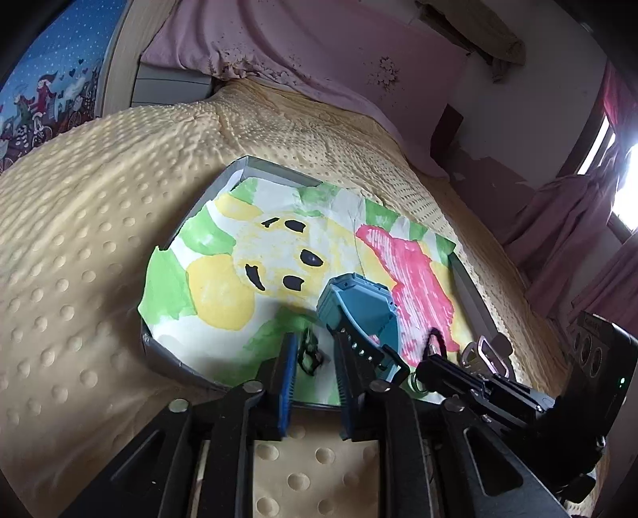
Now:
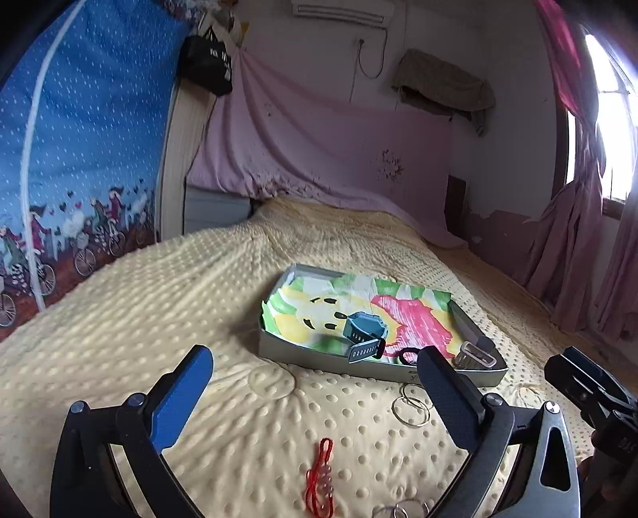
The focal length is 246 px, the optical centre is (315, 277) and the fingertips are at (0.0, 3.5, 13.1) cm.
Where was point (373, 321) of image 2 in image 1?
[379, 300]
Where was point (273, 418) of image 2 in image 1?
out of view
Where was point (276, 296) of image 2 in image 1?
[201, 217]
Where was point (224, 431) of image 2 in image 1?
out of view
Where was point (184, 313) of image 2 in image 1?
[39, 268]
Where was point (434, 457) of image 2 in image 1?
out of view
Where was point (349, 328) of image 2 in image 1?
[334, 310]
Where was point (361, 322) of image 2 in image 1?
[357, 302]
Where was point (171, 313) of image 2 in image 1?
[21, 272]
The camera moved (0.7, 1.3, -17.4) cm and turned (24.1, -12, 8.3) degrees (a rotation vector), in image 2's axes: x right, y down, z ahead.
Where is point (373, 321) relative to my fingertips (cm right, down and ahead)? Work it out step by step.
Same point in image 1: (379, 300)
Lens distortion: small
Without the rotation = (379, 300) rotated by (-24.1, 12, -8.3) degrees = (465, 407)
Disparity in x = 465 - 373 = 92 px
Pixels from centre = 465 - 315 = 150 px
Depth = (focal length * move right - pixels from centre * move ahead) / disparity = (246 * 0.7 - 150 * (-17.4)) / 92 = (172.2 - (-2610)) / 92 = 2782.2 / 92 = 30.2 cm
Right of the camera: about 7.4 cm
Down from the camera: about 5.6 cm
From the fingertips = (right, down, depth) - fingertips = (7.4, 5.6, 30.2) - (0.0, 3.5, 13.1) = (7.4, 2.1, 17.1) cm
Between the fingers? no
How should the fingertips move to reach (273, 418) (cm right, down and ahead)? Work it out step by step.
Same point in image 1: out of view, so can't triangulate
Depth: about 18.3 cm
Right of the camera: about -3.6 cm
Down from the camera: about 12.0 cm
From the fingertips = (right, down, depth) - fingertips = (-3.6, 12.0, 18.3) - (0.0, 3.5, 13.1) = (-3.6, 8.5, 5.2) cm
Between the fingers? no
